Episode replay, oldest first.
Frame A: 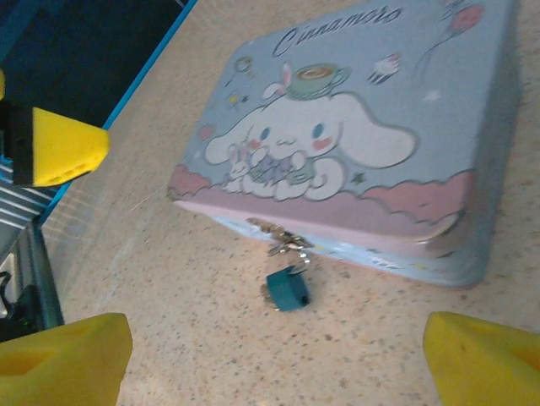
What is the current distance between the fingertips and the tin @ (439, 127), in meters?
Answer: 0.090 metres
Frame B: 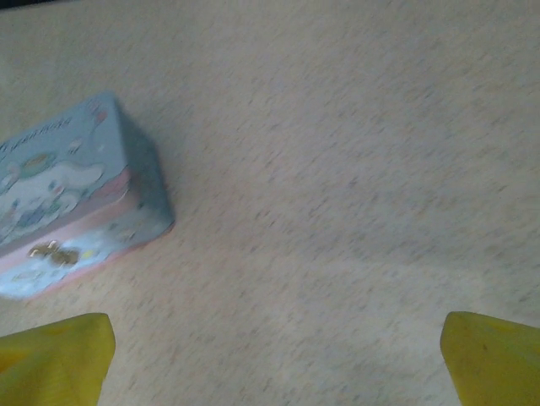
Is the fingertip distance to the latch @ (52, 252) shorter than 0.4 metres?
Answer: yes
